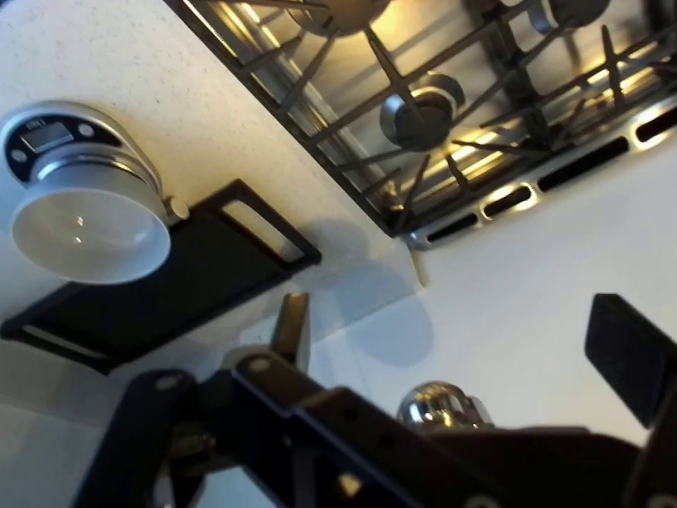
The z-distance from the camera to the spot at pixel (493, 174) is 0.825 m.
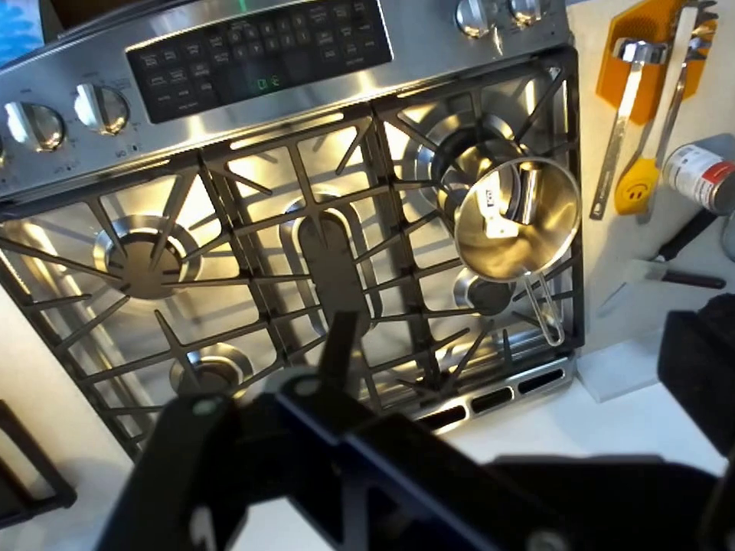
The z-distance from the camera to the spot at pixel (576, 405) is 0.830 m.
